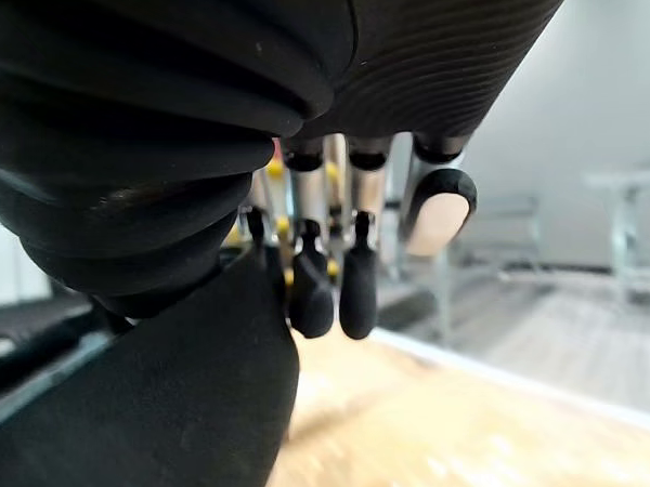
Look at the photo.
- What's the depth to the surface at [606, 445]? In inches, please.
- About 6.5in.
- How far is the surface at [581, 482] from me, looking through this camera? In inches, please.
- About 5.7in.
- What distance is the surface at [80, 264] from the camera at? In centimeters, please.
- About 6.3cm.
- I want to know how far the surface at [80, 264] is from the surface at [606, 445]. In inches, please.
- About 9.4in.
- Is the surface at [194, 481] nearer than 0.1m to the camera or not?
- Yes.
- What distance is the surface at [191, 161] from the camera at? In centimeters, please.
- About 5.2cm.
